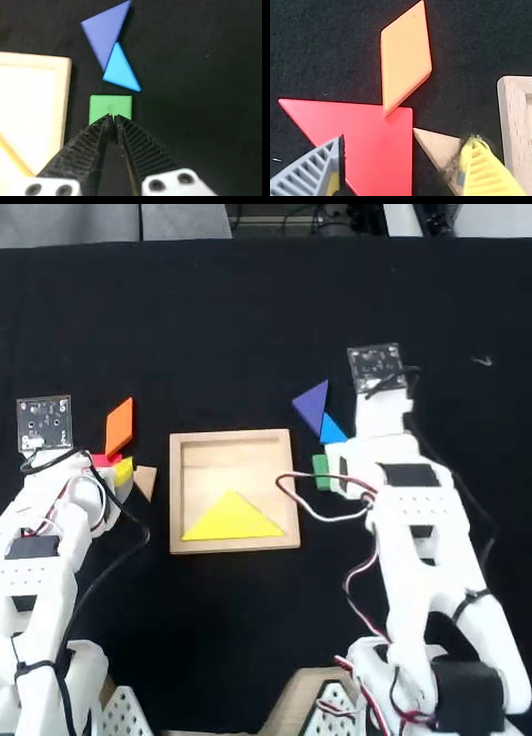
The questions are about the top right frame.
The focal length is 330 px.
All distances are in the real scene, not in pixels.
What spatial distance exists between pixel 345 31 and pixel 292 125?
6.2 cm

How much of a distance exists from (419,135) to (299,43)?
8.4 centimetres

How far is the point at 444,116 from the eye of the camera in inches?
6.93

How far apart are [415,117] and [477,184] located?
0.07m

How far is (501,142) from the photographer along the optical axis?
17.4 cm

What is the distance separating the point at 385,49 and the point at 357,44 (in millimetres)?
18

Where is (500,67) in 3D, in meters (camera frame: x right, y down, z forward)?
(0.054, -0.017, 0.189)

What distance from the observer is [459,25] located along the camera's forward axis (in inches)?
7.70

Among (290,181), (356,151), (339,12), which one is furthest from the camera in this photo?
(339,12)

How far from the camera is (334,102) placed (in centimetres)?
17.2

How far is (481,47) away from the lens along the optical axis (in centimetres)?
19.2

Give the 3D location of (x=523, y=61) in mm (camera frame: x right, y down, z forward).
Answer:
(67, -20, 192)

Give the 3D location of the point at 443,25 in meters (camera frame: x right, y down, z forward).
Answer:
(0.024, -0.042, 0.194)

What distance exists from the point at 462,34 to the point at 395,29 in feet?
0.13

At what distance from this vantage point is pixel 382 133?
16.6 centimetres

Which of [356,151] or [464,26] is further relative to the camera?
[464,26]

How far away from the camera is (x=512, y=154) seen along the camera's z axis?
17.0 centimetres

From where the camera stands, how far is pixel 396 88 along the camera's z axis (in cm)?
16.9

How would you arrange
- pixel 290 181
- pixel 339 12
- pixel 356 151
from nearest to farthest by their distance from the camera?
pixel 290 181, pixel 356 151, pixel 339 12

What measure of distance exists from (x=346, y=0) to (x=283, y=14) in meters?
0.04

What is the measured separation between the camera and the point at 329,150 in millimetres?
119

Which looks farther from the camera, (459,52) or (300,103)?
(459,52)
